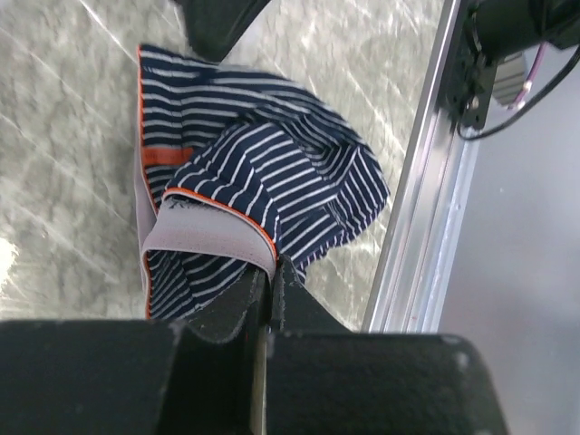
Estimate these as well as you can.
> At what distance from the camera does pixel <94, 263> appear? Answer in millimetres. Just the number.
200
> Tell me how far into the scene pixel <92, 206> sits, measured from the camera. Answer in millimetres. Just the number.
199
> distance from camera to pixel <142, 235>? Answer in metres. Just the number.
0.202
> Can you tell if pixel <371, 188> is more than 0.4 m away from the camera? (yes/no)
No
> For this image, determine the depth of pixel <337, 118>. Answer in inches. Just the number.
9.1
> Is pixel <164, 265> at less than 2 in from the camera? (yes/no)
No
